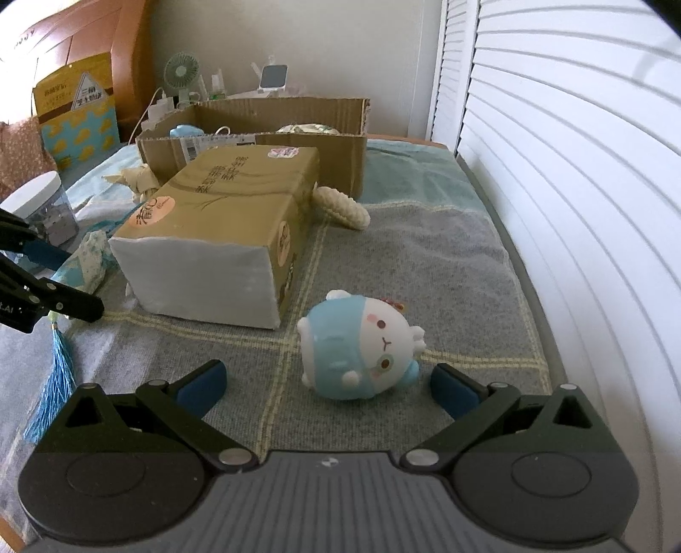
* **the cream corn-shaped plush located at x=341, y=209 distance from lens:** 224 millimetres
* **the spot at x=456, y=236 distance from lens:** 232 millimetres
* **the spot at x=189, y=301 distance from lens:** 167 millimetres
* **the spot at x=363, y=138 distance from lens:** 235 millimetres
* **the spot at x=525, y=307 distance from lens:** 191 millimetres
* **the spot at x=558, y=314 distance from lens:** 180 millimetres
